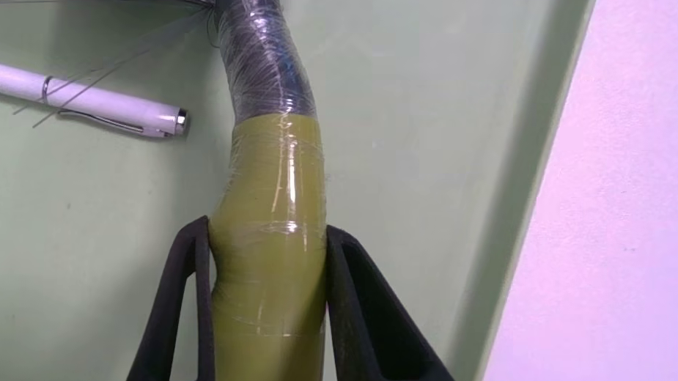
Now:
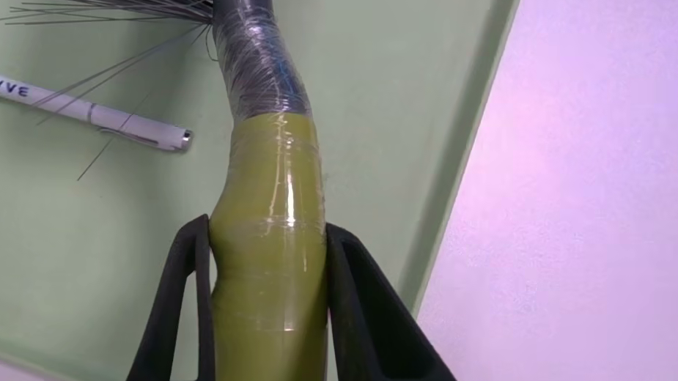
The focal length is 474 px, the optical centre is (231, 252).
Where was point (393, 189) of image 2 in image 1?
[453, 174]
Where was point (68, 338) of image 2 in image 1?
out of view
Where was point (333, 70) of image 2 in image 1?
[370, 18]
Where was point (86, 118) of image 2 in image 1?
[40, 97]
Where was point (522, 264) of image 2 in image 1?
[613, 261]
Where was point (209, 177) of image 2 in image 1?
[214, 171]
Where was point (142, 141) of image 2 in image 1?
[120, 125]
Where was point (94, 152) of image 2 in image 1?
[56, 142]
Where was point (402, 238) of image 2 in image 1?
[466, 237]
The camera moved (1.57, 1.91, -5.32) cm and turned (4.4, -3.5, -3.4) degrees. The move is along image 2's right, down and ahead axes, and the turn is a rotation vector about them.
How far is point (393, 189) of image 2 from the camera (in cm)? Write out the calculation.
Match in image 1: (453, 174)
Lens distortion: small
Corrected for the turn = (453, 174) rotated by (-4.4, 3.5, 3.4) degrees = (491, 224)
Disparity in x = 491 - 393 = 98 px
Pixels from centre = 491 - 231 = 260 px
Depth = (focal length · move right - pixels from centre · move ahead) / disparity = (474 · 1.57 - 260 · (-5.32)) / 98 = (744.18 - (-1383.2)) / 98 = 2127.38 / 98 = 21.7 cm
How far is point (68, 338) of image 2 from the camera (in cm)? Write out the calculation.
Match in image 1: out of view, so can't triangulate
Depth by eye ≈ 21.6 cm
